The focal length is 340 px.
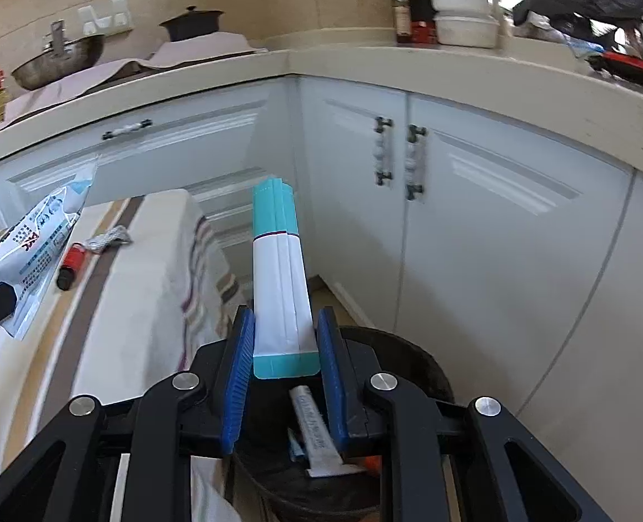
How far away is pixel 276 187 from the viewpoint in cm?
15.4

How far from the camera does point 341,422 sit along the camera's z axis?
0.071 metres

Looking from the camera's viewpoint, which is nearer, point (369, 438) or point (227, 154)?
point (369, 438)

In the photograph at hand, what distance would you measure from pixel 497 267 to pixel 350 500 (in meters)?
0.341

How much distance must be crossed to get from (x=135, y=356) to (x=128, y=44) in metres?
1.190

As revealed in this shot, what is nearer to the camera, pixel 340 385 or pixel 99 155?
pixel 340 385

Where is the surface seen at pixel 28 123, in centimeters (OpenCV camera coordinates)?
(-61.5, -28.1, 48.2)

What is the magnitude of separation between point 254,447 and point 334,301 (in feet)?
2.478

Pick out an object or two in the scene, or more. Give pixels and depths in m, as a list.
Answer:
- dark round trash bin [425, 369]: 0.416 m

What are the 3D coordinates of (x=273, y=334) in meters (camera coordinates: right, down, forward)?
(-0.016, 0.025, 0.115)

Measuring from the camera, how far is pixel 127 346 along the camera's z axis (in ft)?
0.791

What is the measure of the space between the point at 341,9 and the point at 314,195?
1.731ft

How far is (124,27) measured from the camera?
82.9 cm

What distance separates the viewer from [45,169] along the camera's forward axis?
0.569m

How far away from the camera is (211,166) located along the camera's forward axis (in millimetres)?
765

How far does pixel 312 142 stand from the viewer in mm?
806

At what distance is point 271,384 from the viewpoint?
1.508 ft

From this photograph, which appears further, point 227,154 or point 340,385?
point 227,154
